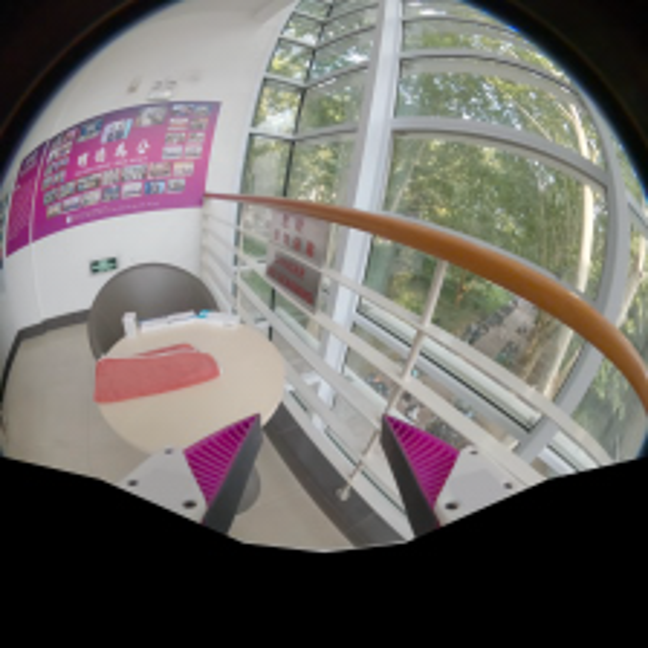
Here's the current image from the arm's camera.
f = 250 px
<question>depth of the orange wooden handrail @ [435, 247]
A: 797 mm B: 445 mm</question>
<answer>B</answer>
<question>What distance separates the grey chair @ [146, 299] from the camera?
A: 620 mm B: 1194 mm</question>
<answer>B</answer>
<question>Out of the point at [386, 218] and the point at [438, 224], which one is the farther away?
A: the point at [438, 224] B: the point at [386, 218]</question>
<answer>A</answer>
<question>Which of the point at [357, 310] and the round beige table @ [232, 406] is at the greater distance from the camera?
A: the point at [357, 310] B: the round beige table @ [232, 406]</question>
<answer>A</answer>
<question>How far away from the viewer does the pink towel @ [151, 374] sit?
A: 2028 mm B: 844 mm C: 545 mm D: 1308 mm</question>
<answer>C</answer>
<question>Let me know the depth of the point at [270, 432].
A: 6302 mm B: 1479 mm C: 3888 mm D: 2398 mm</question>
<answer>B</answer>
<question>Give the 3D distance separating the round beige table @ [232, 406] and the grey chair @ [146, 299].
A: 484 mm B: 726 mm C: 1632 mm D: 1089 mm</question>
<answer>D</answer>
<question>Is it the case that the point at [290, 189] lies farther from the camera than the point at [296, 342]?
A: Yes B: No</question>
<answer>A</answer>
